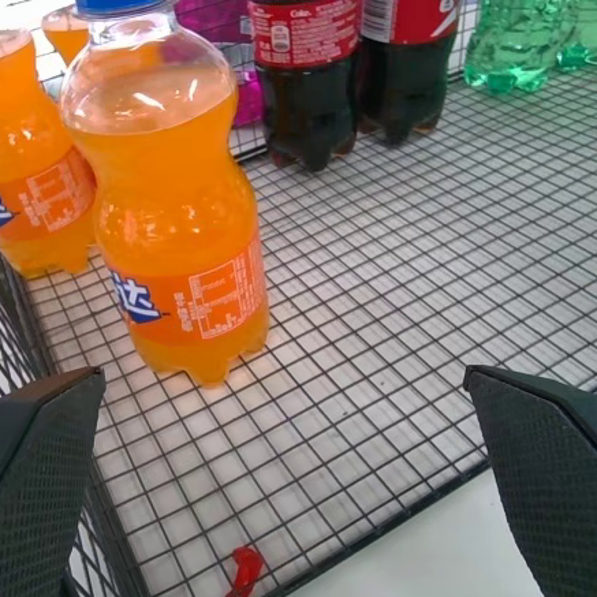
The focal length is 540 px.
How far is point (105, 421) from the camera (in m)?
0.238
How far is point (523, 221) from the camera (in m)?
0.293
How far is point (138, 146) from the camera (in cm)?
16.3
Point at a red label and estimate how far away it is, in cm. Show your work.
Location: (301, 34)
Edge pixels: (253, 35), (359, 33)
Apparent size = √((359 − 253)² + (35 − 33)²) = 106 px
Real size ≈ 5.8 cm
Distance from the camera = focal length × real size ÷ apparent size = 540 × 5.8 ÷ 106 = 29.5 cm
